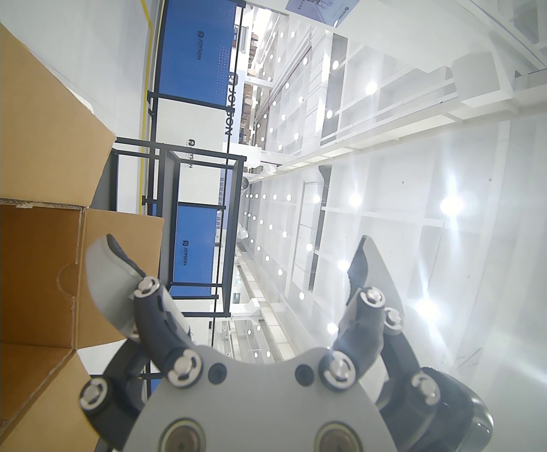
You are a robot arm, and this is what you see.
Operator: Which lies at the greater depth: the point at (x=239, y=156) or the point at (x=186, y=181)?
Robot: The point at (x=186, y=181) is the more distant one.
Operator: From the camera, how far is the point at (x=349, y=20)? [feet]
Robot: The depth is 8.3 feet.
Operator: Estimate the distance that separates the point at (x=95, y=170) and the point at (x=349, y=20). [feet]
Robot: Close to 12.4 feet.
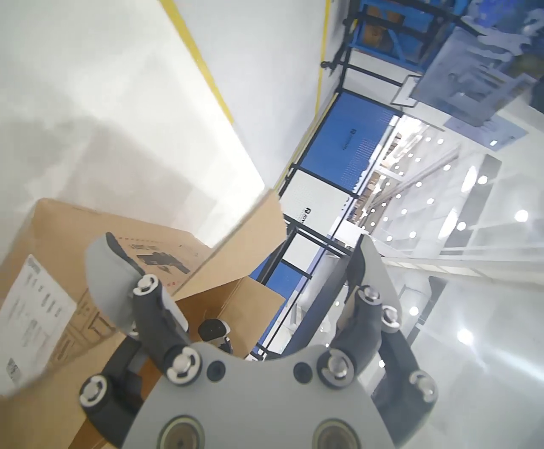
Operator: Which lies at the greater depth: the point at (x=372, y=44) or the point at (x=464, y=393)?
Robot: The point at (x=464, y=393) is the more distant one.
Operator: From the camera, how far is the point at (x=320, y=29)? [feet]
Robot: The depth is 5.6 feet.
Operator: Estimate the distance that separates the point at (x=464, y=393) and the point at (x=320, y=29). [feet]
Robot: Close to 17.0 feet.
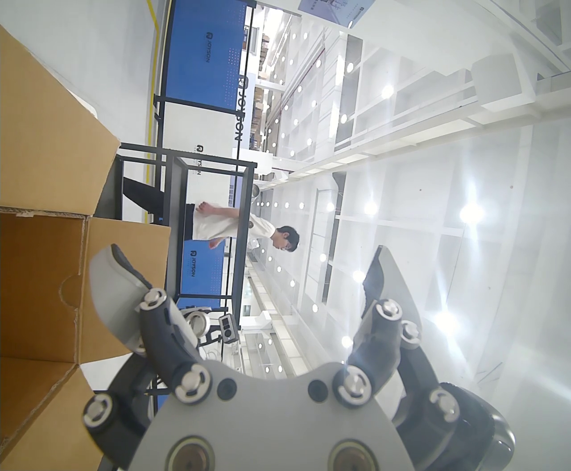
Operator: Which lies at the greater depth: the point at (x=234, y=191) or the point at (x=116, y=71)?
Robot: The point at (x=234, y=191) is the more distant one.
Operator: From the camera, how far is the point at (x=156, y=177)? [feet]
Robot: The depth is 9.4 feet.
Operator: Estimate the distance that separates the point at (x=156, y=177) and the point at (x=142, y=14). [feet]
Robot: Close to 5.6 feet.
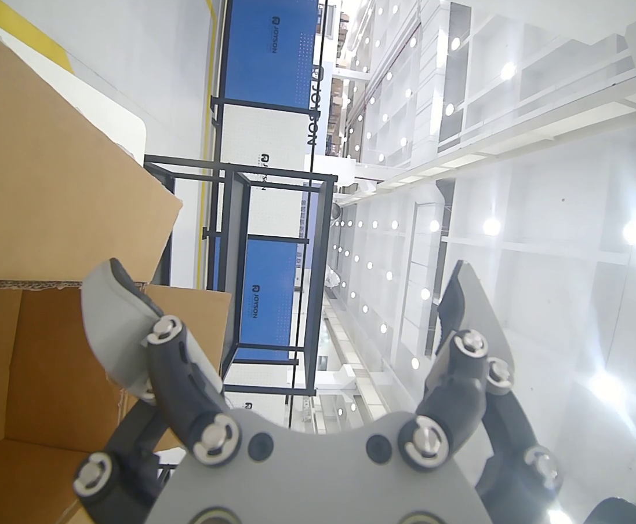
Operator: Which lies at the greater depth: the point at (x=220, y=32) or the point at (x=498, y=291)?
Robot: The point at (x=498, y=291) is the more distant one.
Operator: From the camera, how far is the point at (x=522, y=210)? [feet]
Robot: The depth is 12.9 feet.
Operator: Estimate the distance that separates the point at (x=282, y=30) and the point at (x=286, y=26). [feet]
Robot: Close to 0.2 feet.
